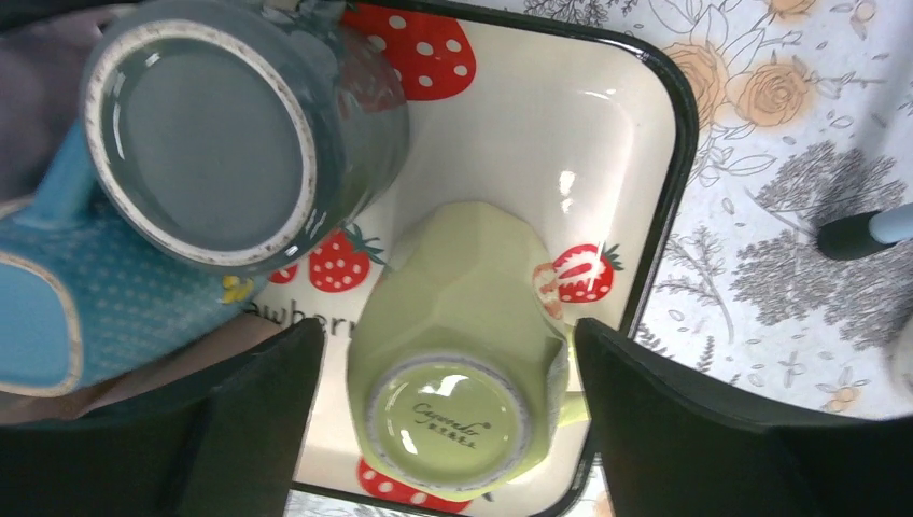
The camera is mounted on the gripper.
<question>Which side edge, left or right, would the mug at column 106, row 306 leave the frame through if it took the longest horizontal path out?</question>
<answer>Right.</answer>
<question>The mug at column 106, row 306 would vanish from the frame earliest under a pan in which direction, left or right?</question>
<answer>Right.</answer>
